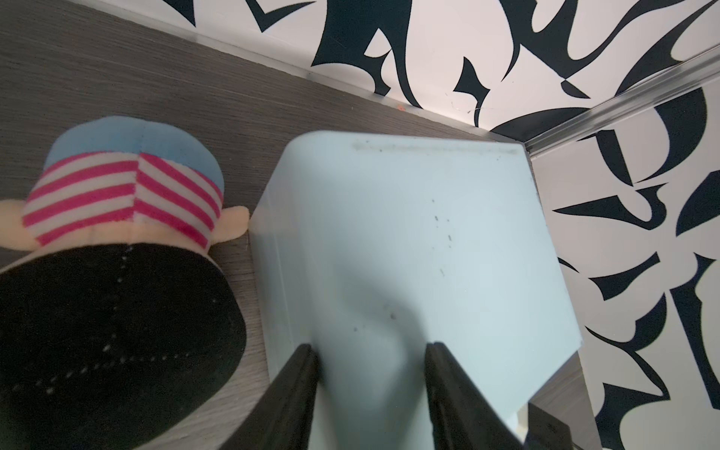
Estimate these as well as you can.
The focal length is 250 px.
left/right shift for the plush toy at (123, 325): 4.0 inches left
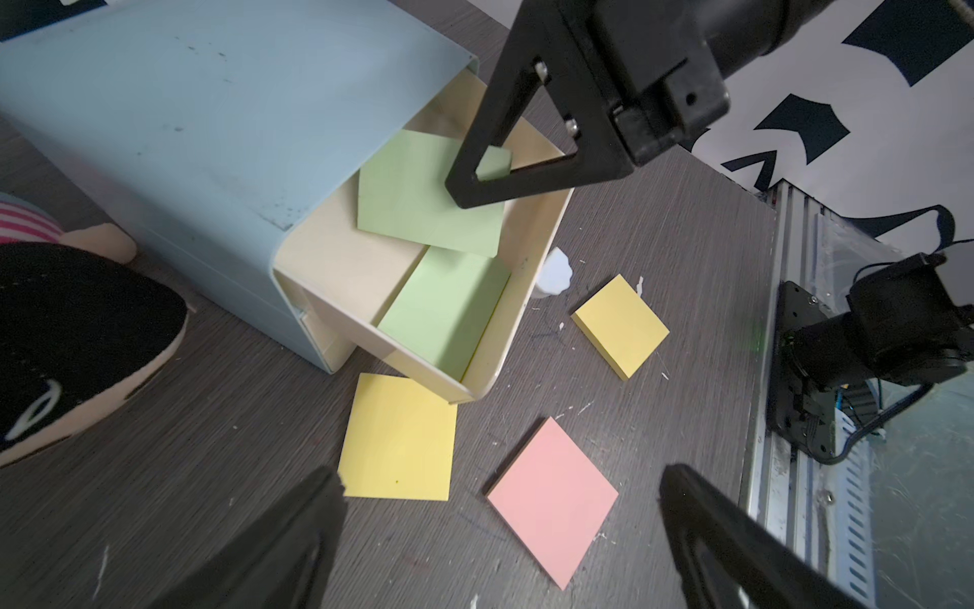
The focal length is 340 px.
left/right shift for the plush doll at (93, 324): 7.9 inches left
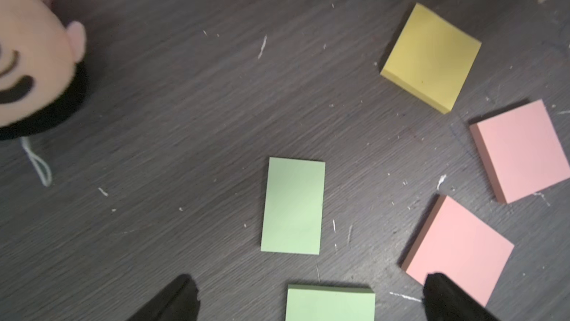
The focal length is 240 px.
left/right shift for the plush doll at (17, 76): 7.3 inches left
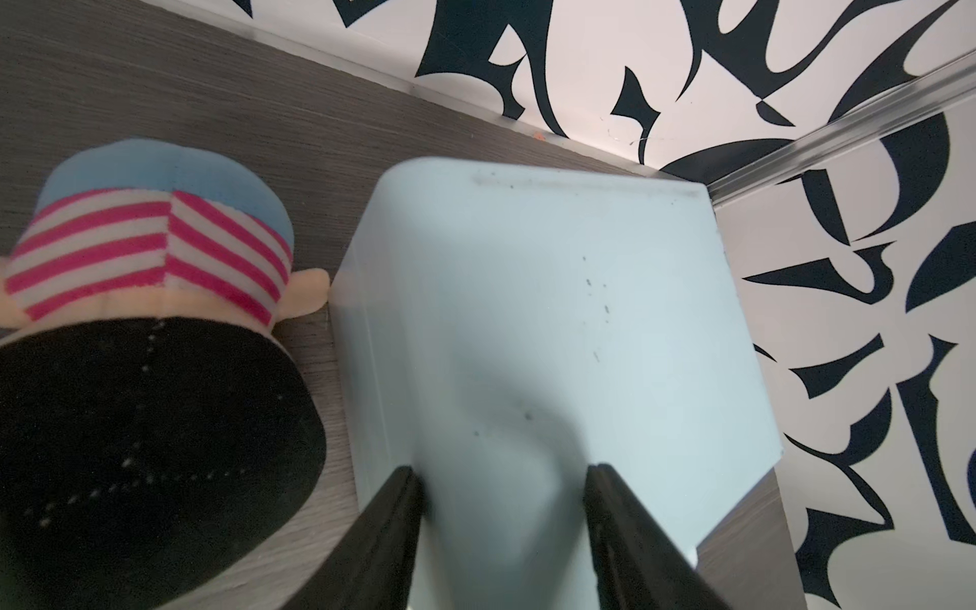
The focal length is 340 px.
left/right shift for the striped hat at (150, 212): 5.2 inches left
